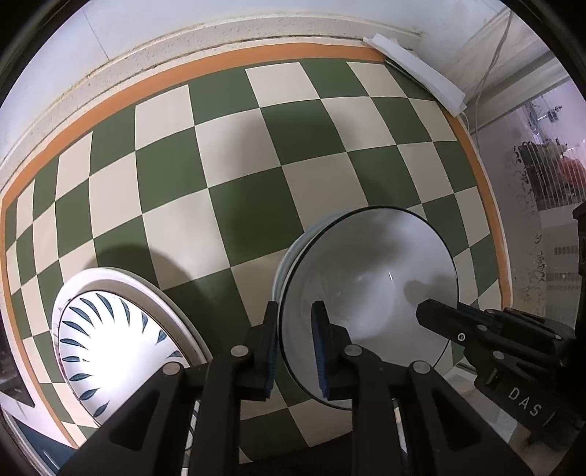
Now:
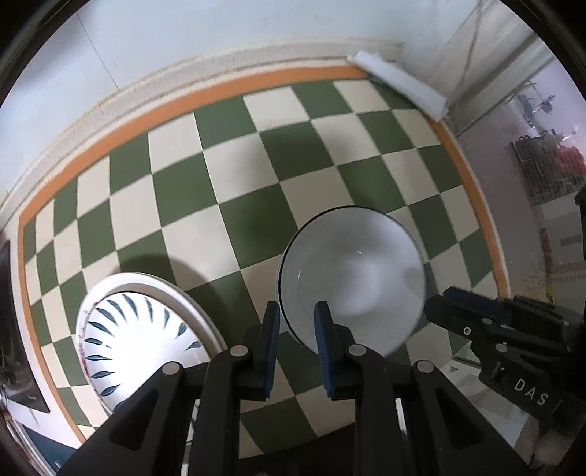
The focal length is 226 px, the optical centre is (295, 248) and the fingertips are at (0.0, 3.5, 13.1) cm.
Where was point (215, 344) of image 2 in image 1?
[198, 354]
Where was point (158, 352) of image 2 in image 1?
[138, 358]
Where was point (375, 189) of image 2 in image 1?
[390, 182]
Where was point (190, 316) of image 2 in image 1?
[169, 321]
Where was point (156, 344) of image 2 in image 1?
[135, 349]
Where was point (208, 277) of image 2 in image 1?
[193, 274]
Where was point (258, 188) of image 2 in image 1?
[257, 171]
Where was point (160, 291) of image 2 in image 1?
[136, 291]
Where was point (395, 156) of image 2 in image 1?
[411, 148]
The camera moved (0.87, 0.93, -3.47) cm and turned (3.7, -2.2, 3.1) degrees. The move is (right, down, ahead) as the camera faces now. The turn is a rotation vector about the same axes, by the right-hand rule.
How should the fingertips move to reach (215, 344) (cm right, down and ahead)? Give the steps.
Match in image 1: (198, 354)
Lens distortion: too large to triangulate
Depth ≈ 18.4 cm
Right of the camera ≈ -7.3 cm
Down from the camera ≈ 8.8 cm
Offset = (right, down, depth) - fingertips = (-7.3, 8.8, 18.4) - (0.0, 3.5, 13.1) = (-7.3, 5.3, 5.3) cm
Would closing now pinch that exact spot? no
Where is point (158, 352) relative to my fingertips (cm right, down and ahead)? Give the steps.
Match in image 1: (138, 358)
Lens distortion: too large to triangulate
Depth ≈ 18.5 cm
Right of the camera ≈ -14.3 cm
Down from the camera ≈ 10.9 cm
Offset = (right, down, depth) - fingertips = (-14.3, 10.9, 18.5) - (0.0, 3.5, 13.1) = (-14.3, 7.4, 5.4) cm
Would closing now pinch that exact spot? no
